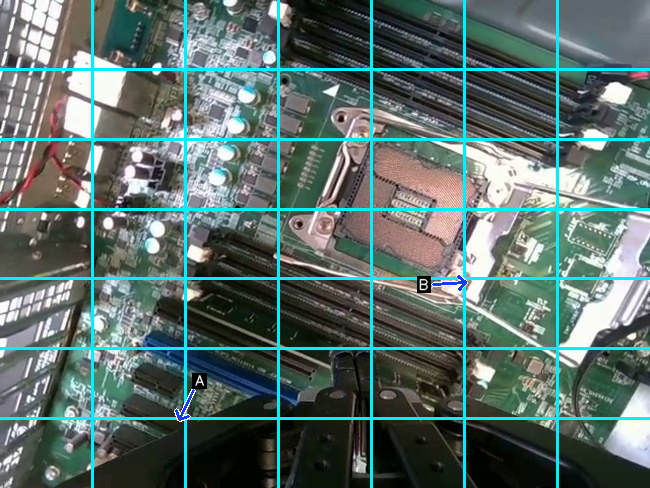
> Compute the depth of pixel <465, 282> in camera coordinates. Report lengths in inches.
7.6in from the camera.
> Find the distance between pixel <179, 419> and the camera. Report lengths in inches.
About 8.6in from the camera.
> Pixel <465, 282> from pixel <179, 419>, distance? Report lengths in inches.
They're about 6.7in apart.
